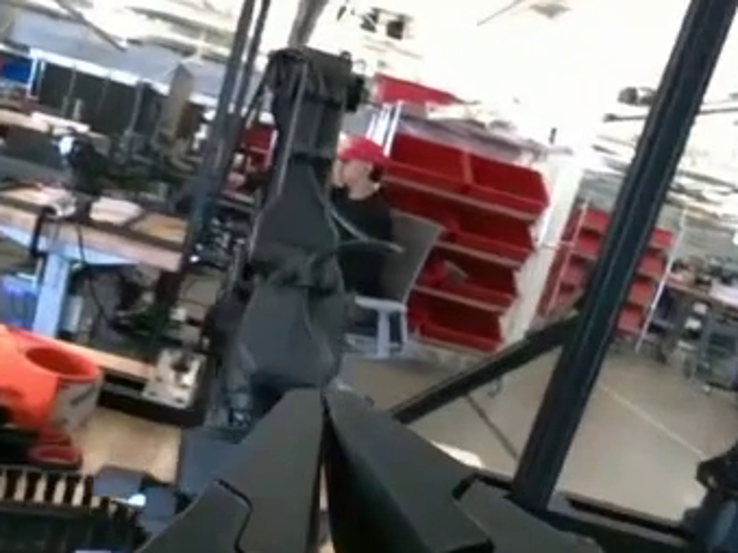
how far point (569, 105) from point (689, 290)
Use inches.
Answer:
52.5 inches
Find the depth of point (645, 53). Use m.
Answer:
3.467 metres
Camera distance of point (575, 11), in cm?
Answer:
359.4 centimetres
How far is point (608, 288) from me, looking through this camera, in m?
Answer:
0.717 metres
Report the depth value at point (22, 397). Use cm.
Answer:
61.0 centimetres
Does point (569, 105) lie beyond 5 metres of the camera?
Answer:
No
